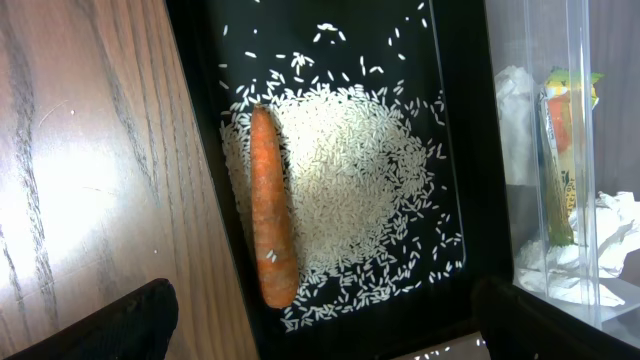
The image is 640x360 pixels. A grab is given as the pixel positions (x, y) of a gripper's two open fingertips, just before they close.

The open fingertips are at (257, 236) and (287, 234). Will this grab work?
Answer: No

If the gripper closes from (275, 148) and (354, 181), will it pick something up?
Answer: No

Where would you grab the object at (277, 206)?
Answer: [[233, 207], [301, 199]]

